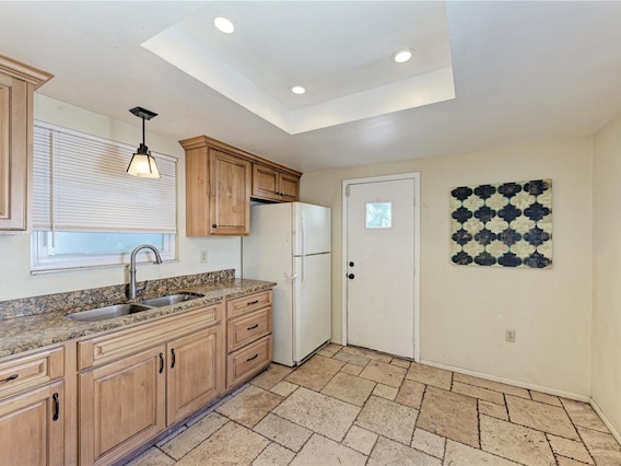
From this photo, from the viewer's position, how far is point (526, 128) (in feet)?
6.92

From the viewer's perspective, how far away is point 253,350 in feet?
8.56

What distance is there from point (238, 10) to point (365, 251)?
8.28 ft

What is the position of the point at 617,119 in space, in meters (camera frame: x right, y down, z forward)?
(2.11, -0.78, 1.85)

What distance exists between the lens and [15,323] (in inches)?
62.8

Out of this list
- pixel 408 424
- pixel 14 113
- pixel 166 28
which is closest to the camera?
pixel 166 28

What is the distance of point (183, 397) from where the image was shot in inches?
78.5

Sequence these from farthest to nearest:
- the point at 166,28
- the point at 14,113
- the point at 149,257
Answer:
the point at 149,257
the point at 14,113
the point at 166,28

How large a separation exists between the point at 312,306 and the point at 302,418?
1.17 meters

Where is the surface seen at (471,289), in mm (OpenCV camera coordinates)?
(1581, 550, 2694)

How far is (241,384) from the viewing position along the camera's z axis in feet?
8.23

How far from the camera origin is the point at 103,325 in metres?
1.57

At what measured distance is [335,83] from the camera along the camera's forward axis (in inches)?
73.9

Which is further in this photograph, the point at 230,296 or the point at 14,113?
the point at 230,296

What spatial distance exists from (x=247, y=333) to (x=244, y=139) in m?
1.69

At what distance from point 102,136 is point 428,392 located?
10.7ft

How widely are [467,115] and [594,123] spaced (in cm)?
98

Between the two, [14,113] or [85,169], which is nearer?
[14,113]

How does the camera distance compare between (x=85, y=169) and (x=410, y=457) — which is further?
(x=85, y=169)

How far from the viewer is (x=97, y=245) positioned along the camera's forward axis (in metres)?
2.16

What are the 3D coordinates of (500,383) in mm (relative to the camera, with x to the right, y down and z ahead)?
(1763, 1393, 2542)

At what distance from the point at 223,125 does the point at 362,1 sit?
130 centimetres

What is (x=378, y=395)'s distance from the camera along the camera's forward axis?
239 cm
